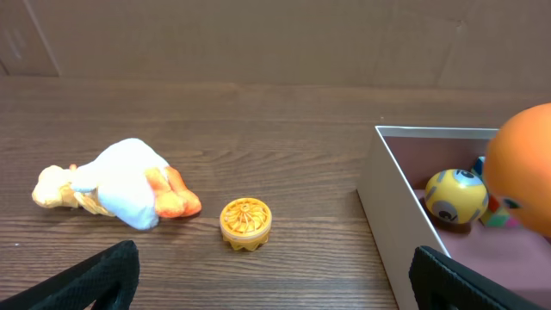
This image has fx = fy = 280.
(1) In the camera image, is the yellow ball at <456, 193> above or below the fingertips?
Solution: above
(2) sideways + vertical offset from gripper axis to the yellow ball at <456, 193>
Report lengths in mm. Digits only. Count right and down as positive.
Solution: 180, 83
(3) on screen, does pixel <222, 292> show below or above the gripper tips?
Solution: below
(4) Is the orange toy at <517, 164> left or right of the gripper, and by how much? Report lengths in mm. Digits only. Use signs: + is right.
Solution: 117
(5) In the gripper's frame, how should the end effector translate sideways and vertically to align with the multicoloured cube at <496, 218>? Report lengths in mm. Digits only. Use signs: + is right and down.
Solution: 238, 120
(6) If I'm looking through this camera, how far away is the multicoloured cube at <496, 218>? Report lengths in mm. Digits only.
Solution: 300
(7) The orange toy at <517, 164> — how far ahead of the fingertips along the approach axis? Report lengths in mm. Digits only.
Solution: 48
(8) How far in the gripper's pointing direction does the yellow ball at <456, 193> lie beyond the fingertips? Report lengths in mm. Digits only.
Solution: 162
